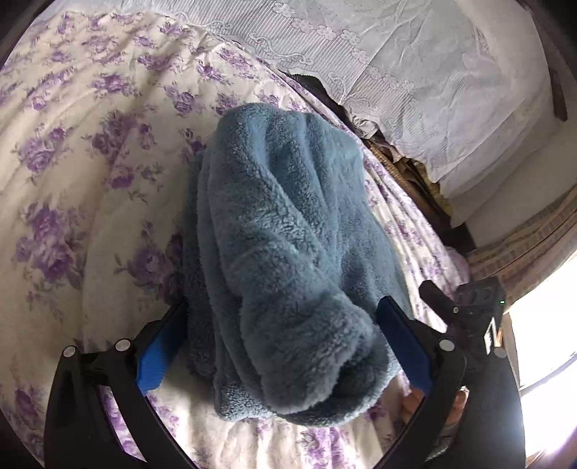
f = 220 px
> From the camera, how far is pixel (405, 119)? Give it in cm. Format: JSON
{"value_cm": 52.8}
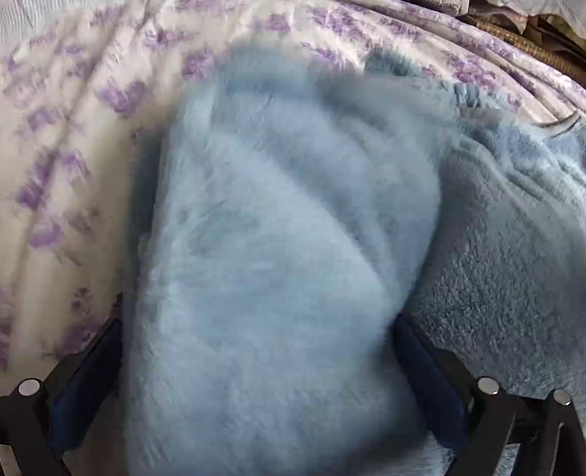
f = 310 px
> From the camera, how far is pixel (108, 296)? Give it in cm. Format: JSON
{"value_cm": 10.4}
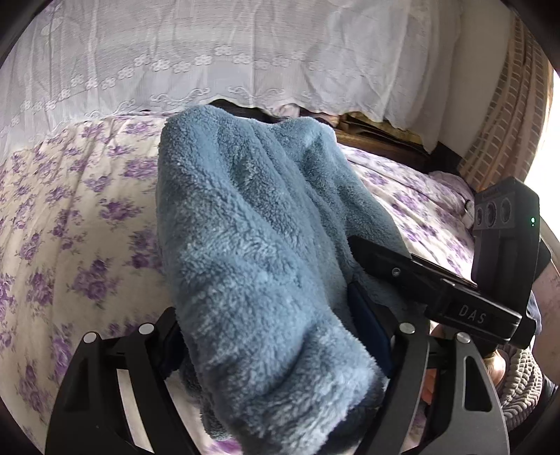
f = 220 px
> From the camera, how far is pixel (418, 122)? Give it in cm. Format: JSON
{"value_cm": 71.8}
